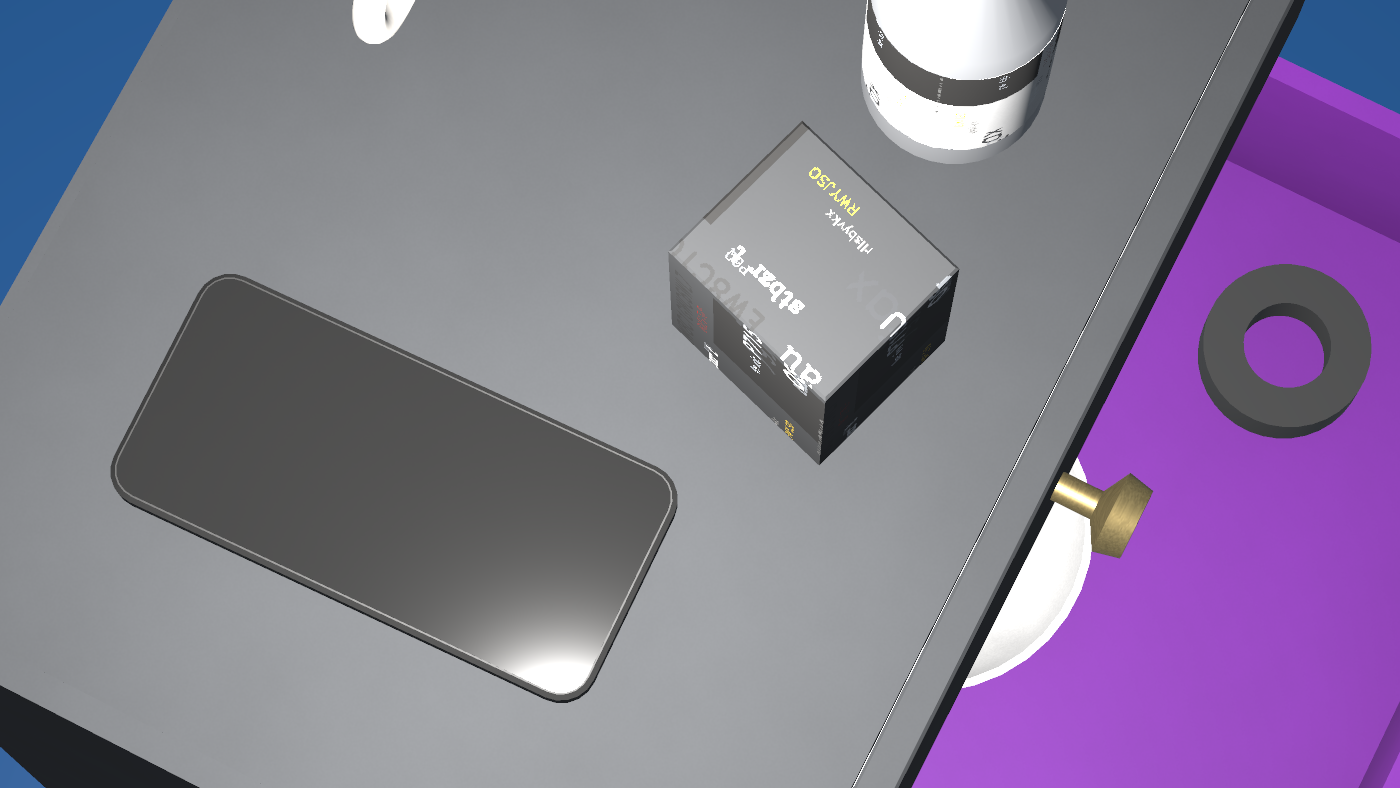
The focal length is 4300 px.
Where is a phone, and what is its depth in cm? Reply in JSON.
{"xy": [395, 487], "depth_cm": 127.3}
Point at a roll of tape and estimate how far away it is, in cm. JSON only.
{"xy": [1312, 309], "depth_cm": 157.5}
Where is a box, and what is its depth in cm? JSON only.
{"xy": [811, 292], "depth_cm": 120.6}
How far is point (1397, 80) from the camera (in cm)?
193.8
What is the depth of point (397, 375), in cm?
128.1
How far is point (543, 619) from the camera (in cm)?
126.4
